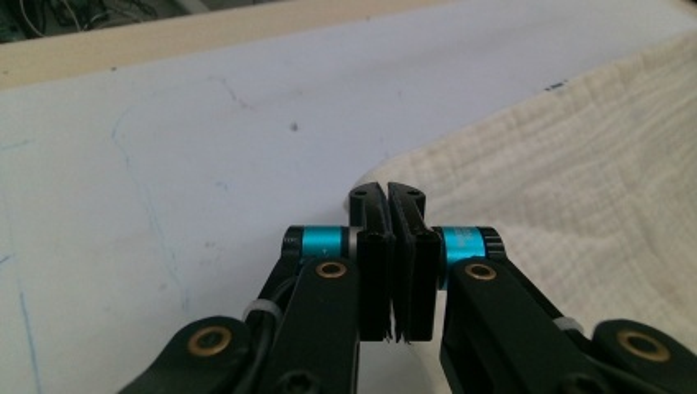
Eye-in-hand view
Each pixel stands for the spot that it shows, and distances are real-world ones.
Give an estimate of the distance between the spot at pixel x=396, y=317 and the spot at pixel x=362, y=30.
It comes to 27.0 centimetres.
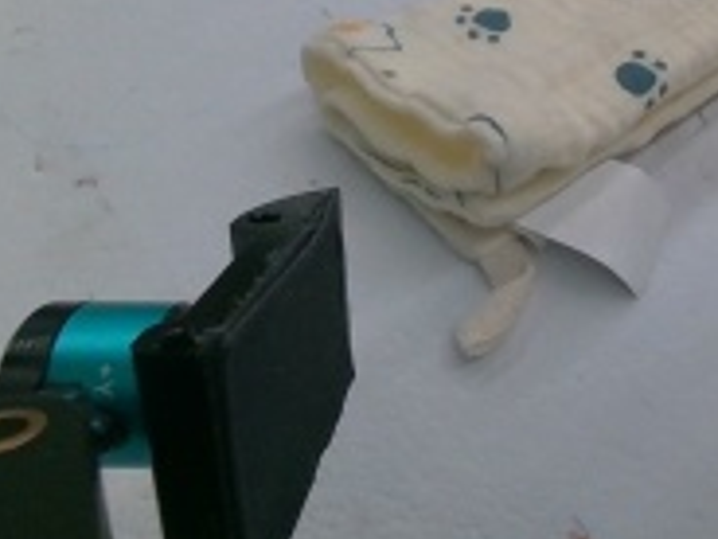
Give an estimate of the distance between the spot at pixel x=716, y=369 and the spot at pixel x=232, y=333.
It comes to 14.0 centimetres.
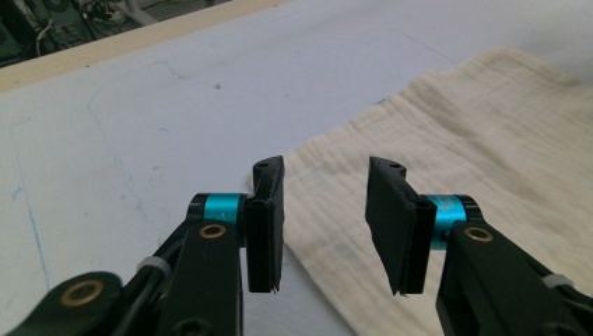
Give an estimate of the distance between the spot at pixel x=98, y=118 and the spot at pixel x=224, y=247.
It comes to 22.0 centimetres.
